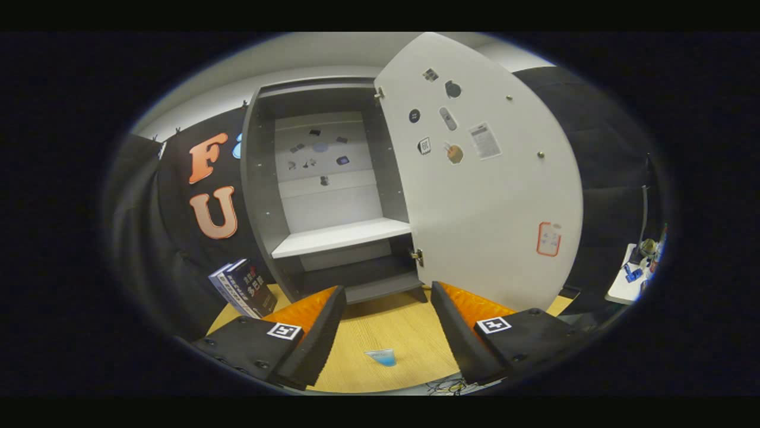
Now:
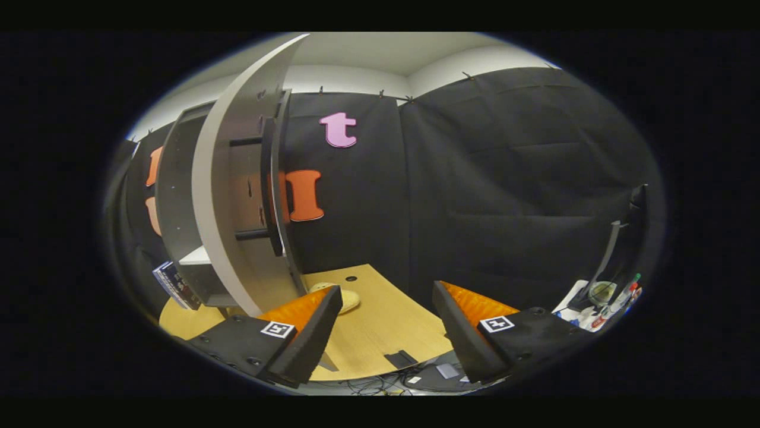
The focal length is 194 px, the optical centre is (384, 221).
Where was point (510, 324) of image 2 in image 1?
on the gripper
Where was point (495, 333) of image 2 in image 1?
on the gripper
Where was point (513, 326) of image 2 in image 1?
on the gripper
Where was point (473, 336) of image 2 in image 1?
on the gripper
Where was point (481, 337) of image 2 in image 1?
on the gripper
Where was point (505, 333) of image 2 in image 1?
on the gripper
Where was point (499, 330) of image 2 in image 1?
on the gripper
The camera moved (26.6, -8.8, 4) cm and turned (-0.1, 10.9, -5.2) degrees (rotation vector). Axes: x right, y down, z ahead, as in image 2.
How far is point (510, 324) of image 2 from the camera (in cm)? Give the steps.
In image 1: it moves with the camera, so can't triangulate
Estimated depth ≈ 7.2 cm
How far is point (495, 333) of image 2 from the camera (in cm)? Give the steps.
In image 1: it moves with the camera, so can't triangulate
Estimated depth ≈ 6.8 cm
